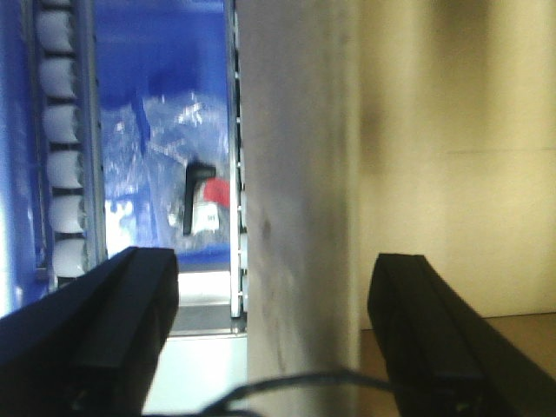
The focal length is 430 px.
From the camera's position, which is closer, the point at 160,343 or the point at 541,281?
the point at 160,343

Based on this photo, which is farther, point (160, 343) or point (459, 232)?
point (459, 232)

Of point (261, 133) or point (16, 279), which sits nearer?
point (261, 133)

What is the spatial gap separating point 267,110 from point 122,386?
0.077 metres

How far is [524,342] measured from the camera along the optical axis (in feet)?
1.003

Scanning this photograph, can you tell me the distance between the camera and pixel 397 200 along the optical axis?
314mm

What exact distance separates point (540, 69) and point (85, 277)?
1.119 ft

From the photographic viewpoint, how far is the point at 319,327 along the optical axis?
87 millimetres

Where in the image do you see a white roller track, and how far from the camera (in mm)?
(65, 156), 348 mm

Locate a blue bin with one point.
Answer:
(166, 104)

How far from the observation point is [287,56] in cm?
9.7

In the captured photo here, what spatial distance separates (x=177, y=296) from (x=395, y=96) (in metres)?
0.240

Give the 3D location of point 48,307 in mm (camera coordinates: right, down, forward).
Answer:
(-42, 23, 83)

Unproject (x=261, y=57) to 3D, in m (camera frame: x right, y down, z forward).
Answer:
(-0.002, -0.039, 0.128)

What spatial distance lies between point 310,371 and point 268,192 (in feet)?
0.162

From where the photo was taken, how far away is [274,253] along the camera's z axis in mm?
116

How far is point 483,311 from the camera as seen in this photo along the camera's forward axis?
1.084ft

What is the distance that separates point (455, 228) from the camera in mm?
321

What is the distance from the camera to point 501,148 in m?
0.320
